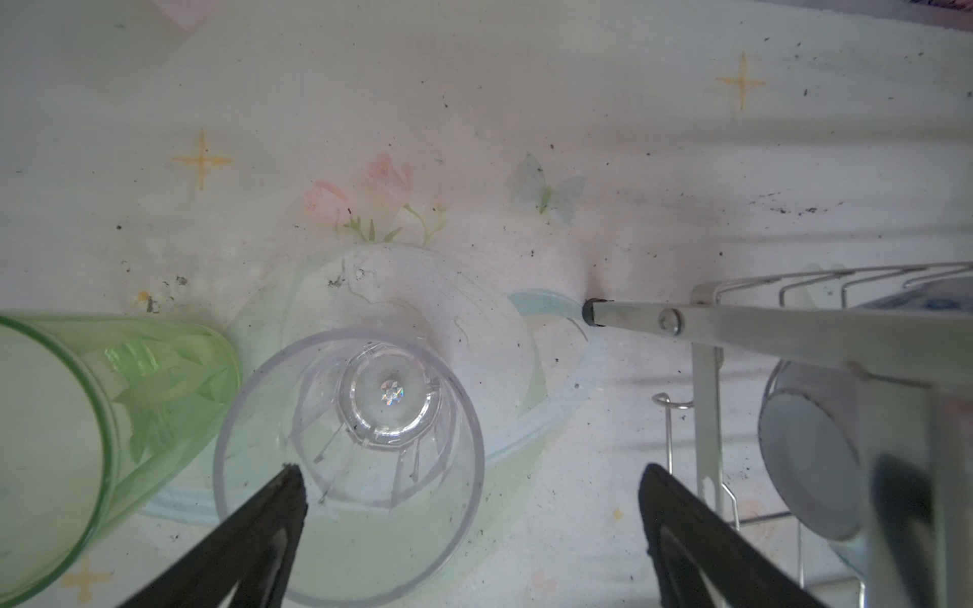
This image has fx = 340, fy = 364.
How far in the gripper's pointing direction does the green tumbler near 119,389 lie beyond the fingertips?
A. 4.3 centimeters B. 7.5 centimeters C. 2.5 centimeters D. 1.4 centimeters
C. 2.5 centimeters
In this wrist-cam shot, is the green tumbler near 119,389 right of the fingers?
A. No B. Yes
A. No
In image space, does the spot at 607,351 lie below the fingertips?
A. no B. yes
A. no
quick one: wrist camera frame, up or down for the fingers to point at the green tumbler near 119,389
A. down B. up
B. up
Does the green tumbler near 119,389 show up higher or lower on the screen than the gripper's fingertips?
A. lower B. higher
B. higher
